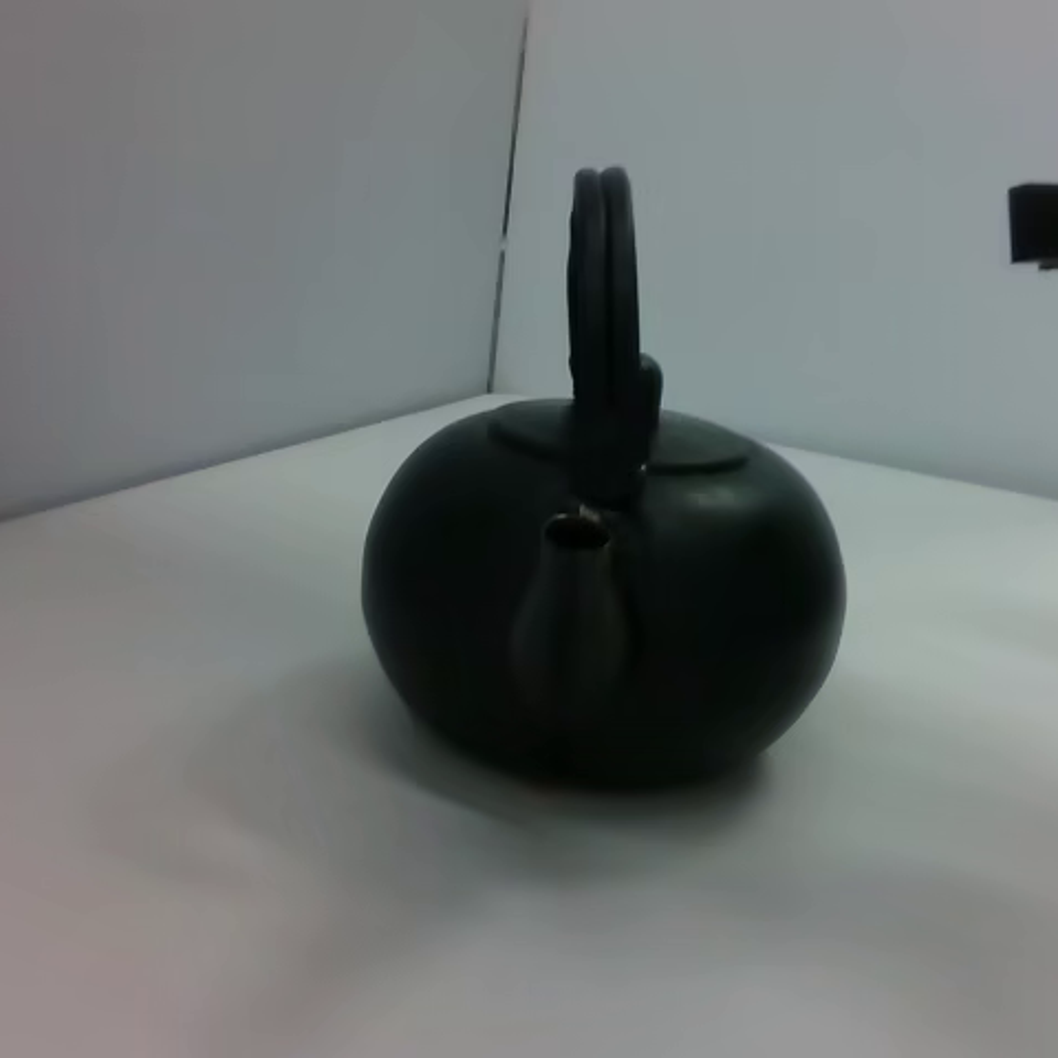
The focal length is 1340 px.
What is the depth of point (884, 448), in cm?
77.2
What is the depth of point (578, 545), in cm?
26.9
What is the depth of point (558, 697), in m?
0.305
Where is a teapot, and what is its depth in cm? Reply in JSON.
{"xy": [605, 583], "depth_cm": 27.6}
